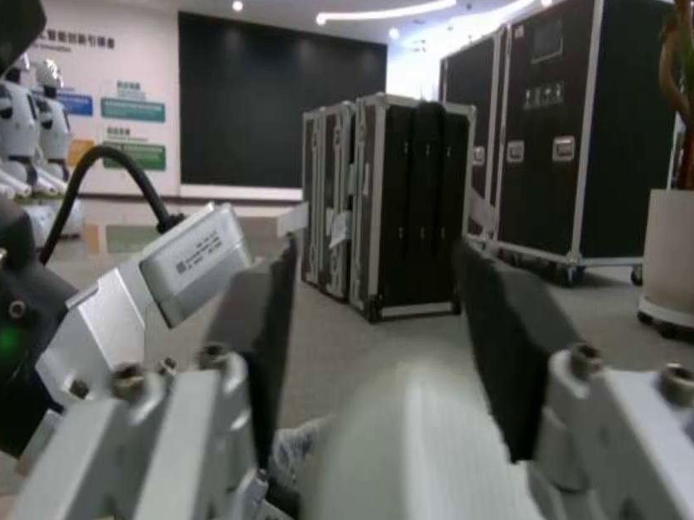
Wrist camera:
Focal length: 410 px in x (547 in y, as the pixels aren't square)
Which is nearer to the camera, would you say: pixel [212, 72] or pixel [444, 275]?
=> pixel [444, 275]
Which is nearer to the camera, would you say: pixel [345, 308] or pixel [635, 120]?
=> pixel [345, 308]
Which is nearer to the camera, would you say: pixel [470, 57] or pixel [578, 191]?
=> pixel [578, 191]
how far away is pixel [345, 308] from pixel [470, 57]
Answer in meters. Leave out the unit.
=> 1.91
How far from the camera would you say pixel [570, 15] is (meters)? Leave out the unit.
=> 2.23
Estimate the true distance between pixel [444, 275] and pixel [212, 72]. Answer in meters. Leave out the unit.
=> 5.02
